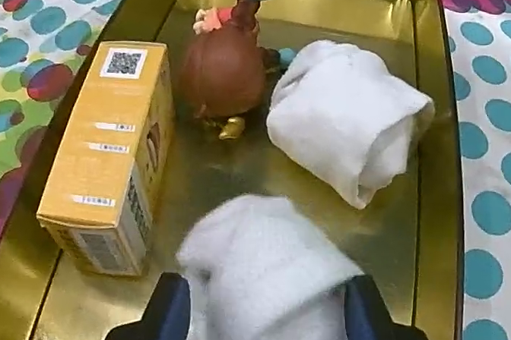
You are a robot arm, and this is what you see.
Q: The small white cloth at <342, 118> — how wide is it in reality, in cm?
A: 6.4 cm
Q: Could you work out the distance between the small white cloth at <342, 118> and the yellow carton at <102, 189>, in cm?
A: 9.0 cm
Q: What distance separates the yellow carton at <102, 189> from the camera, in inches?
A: 5.9 in
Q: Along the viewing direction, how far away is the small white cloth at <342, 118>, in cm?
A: 17.2 cm
